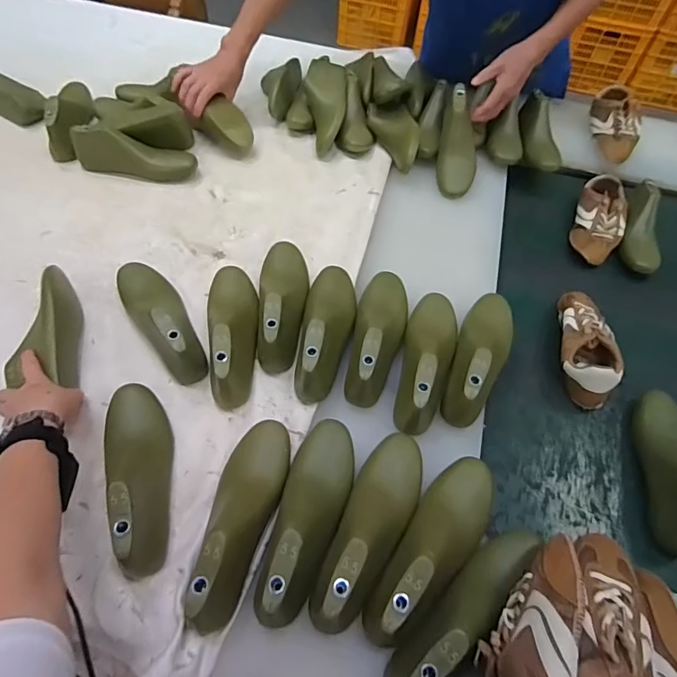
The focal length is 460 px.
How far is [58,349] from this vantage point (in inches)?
23.68

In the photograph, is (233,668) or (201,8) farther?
(201,8)

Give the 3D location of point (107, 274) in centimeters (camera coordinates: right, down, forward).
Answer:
(-37.5, -10.4, 74.1)

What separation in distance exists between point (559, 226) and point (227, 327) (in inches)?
29.23

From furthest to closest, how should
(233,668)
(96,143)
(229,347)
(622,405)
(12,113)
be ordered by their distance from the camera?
(12,113), (96,143), (622,405), (229,347), (233,668)

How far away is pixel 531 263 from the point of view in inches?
36.17

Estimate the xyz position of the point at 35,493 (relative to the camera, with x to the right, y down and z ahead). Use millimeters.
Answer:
(-264, 135, 397)

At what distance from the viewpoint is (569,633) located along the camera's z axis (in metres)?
0.383

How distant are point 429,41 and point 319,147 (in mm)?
374

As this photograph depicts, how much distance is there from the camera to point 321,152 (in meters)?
0.938

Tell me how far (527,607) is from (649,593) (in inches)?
6.49

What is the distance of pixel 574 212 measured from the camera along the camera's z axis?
0.953 metres

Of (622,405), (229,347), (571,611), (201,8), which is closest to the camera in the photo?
(571,611)

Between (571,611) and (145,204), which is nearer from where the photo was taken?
(571,611)

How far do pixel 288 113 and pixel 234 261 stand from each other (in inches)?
16.34

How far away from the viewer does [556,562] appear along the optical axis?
0.439 metres

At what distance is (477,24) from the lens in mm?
931

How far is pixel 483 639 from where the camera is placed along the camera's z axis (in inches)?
16.97

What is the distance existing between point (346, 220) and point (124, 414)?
49.6cm

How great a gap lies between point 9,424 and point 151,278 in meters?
0.309

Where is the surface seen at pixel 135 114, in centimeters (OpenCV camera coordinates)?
(-38.6, -42.4, 86.3)

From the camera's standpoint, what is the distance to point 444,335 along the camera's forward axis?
0.665 m
